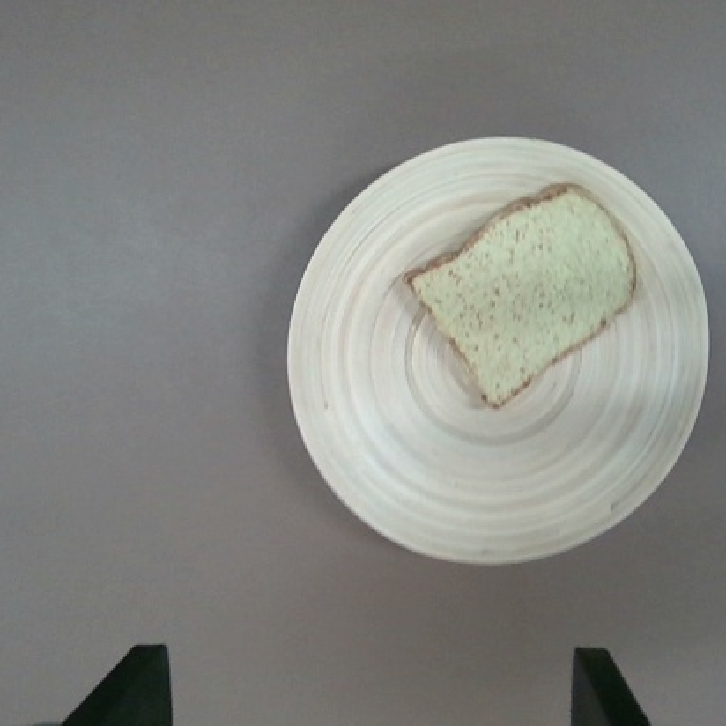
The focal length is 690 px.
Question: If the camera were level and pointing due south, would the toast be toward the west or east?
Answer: west

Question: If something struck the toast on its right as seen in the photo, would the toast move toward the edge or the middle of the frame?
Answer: the middle

